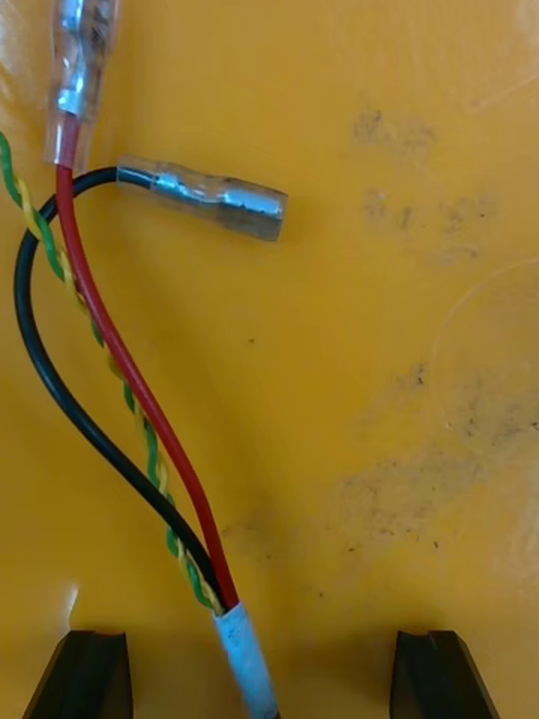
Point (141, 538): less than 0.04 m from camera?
No.

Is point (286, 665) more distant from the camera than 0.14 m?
No.

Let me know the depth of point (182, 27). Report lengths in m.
0.074

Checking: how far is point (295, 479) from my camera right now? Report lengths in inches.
3.6

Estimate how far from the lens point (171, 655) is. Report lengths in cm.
10.1

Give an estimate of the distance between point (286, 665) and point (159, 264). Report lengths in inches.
2.8

